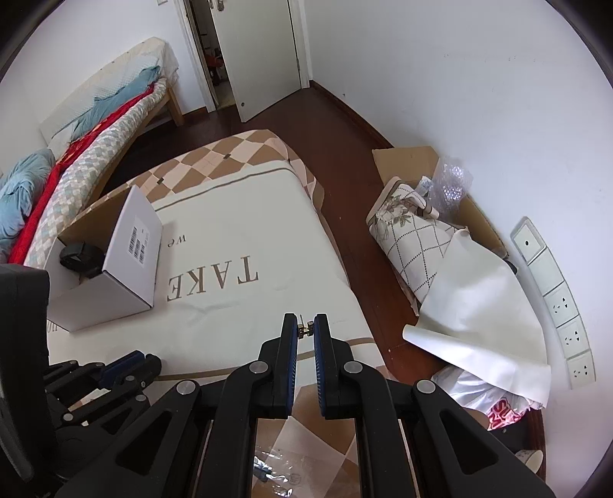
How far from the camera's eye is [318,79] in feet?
5.023

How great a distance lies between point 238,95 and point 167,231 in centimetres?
144.9

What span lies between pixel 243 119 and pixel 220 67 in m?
2.503

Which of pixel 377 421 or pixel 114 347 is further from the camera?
pixel 114 347

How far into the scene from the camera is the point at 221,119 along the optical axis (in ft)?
4.997

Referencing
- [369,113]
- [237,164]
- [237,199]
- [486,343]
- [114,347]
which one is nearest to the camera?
[114,347]

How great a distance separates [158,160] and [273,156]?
1.535 metres

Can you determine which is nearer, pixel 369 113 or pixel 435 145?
pixel 435 145

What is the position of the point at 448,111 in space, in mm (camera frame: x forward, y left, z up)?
(503, -429, 443)

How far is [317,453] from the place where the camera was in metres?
0.123

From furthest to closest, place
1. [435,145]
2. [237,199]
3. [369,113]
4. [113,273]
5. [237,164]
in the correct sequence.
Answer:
[369,113]
[435,145]
[237,164]
[237,199]
[113,273]

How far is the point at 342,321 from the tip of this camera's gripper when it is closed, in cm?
5.5

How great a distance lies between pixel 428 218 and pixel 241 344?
0.567 m

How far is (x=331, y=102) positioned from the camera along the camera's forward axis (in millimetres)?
1460

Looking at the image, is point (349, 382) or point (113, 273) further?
point (113, 273)

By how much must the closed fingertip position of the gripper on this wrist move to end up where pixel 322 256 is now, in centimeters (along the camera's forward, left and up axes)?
(8.2, -1.5, 4.0)

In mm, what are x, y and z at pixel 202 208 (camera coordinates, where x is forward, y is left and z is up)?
(266, 125, 63)

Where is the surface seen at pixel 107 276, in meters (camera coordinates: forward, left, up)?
(0.143, 0.161, -0.013)

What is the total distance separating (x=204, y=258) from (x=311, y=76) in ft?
7.095

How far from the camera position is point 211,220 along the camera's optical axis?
9.88 inches

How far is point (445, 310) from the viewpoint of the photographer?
0.415m

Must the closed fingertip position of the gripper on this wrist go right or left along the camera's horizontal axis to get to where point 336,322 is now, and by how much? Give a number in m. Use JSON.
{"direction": "right", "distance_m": 0.023}

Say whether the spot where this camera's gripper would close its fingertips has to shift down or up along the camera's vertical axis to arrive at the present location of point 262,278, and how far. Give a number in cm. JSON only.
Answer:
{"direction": "up", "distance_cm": 2.1}

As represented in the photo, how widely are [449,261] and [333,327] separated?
41.6cm

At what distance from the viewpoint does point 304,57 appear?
1.466 meters

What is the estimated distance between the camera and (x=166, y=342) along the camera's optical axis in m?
0.177

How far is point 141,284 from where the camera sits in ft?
0.612
